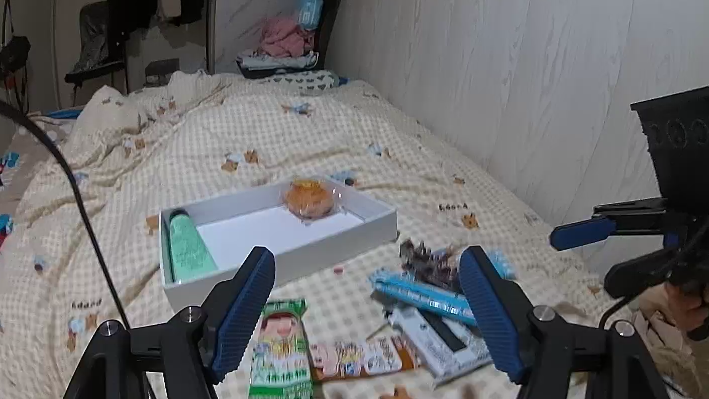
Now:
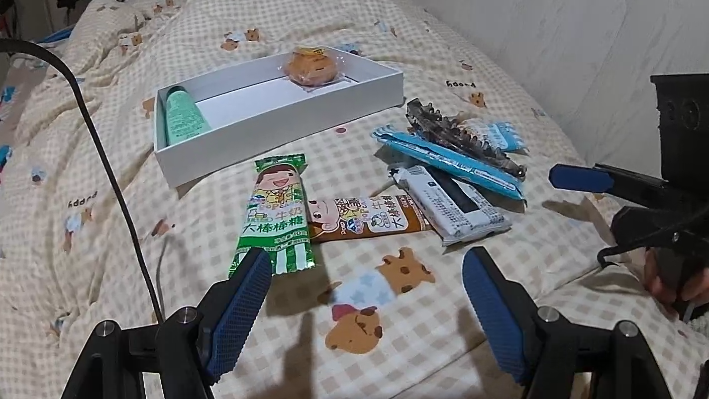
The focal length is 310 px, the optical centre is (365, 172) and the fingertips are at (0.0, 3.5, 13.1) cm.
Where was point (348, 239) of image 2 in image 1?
[347, 381]
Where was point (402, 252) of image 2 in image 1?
[397, 390]
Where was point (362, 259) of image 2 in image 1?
[360, 398]
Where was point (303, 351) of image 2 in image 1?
out of view
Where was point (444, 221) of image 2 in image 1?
[435, 362]
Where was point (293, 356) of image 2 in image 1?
out of view
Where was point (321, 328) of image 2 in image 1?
out of view
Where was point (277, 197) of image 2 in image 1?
[281, 346]
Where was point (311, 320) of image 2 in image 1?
out of view
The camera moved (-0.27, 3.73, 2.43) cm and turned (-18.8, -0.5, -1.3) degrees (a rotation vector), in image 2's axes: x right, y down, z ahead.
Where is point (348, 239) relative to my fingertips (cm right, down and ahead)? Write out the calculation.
Match in image 1: (347, 381)
Lens distortion: too large to triangulate
Depth by eye ≈ 20.0 cm
Right of the camera = (x − centre x) × depth ÷ focal length = (348 − 365) × 20.0 ÷ 310 = -1.1 cm
Down from the camera = (y − centre y) × depth ÷ focal length = (239 − 172) × 20.0 ÷ 310 = 4.3 cm
Offset = (right, down, depth) − fingertips = (-1.1, 4.3, 20.0) − (0.0, 3.5, 13.1) = (-1.1, 0.8, 6.9) cm
Between the fingers? no
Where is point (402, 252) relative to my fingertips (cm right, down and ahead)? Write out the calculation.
Match in image 1: (397, 390)
Lens distortion: too large to triangulate
Depth by eye ≈ 19.1 cm
Right of the camera ≈ 2.4 cm
Down from the camera ≈ 5.1 cm
Offset = (right, down, depth) − fingertips = (2.4, 5.1, 19.1) − (0.0, 3.5, 13.1) = (2.4, 1.6, 6.0) cm
Between the fingers? no
